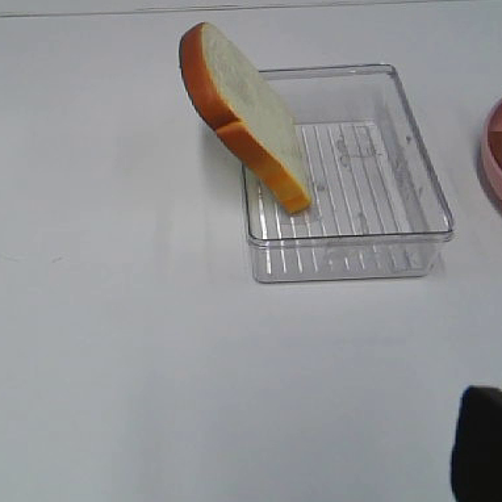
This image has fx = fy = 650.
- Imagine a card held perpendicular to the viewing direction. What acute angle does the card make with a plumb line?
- ~48 deg
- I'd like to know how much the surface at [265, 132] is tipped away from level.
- ~53 deg
